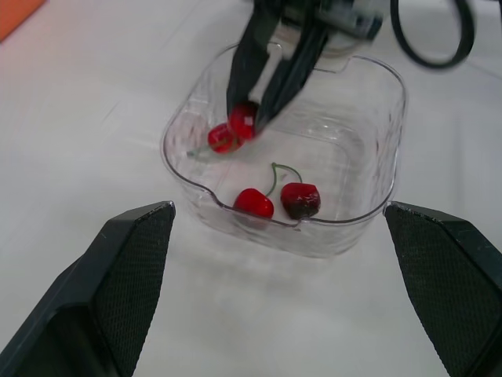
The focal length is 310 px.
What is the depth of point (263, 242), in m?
0.24
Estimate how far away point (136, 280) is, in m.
0.07
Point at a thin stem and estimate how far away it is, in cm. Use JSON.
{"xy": [274, 165], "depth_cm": 27.9}
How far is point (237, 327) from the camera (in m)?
0.20
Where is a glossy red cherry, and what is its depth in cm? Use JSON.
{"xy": [300, 198], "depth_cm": 23.6}
